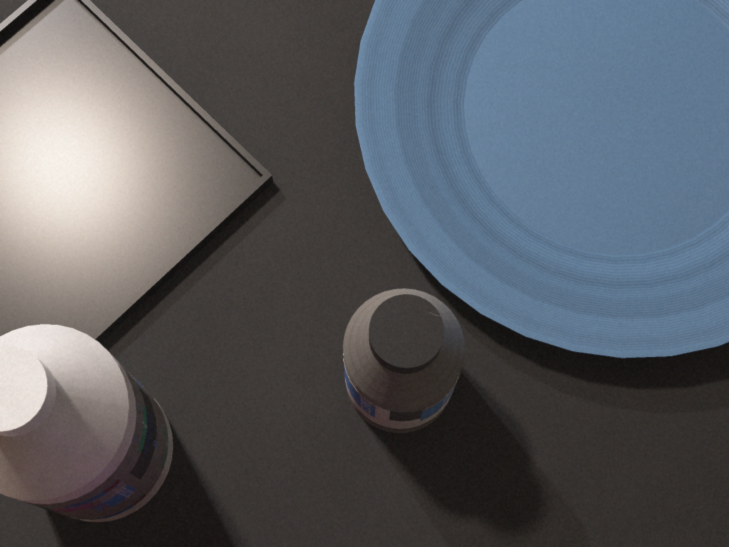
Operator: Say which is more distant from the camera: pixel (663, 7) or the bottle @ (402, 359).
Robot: pixel (663, 7)
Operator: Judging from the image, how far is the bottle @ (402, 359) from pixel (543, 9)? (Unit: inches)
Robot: 9.5
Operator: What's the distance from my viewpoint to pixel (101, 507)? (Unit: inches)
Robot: 20.7
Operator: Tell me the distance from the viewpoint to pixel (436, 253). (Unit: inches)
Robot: 23.2
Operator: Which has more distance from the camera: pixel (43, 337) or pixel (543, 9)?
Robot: pixel (543, 9)
